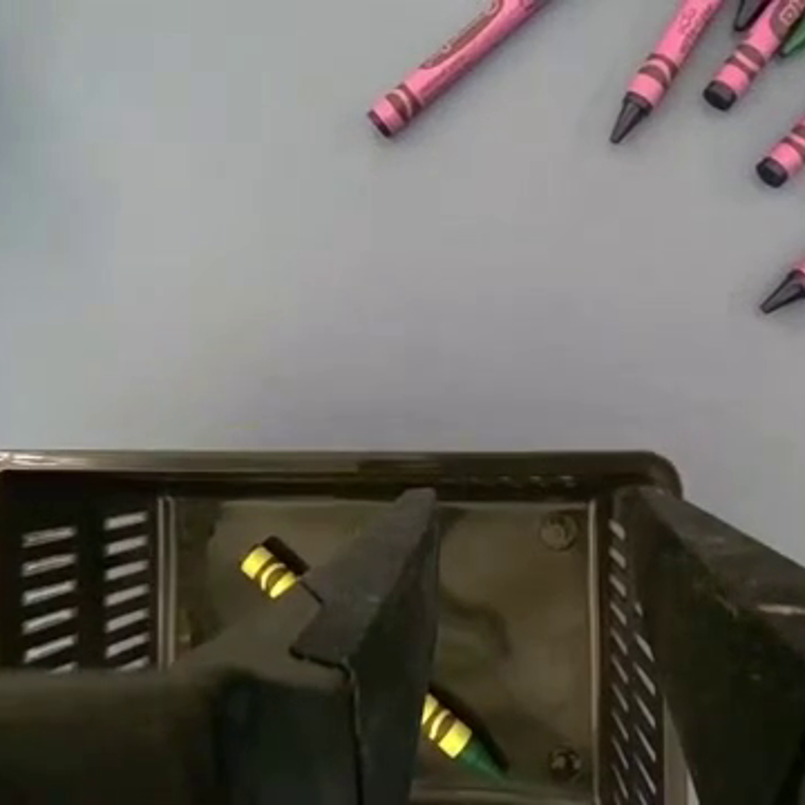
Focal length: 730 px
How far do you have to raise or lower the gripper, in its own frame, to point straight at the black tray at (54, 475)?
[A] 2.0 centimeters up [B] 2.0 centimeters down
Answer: [B] 2.0 centimeters down
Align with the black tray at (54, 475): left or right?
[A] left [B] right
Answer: [A] left
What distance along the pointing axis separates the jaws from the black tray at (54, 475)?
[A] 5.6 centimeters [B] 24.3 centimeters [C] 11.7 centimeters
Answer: [A] 5.6 centimeters
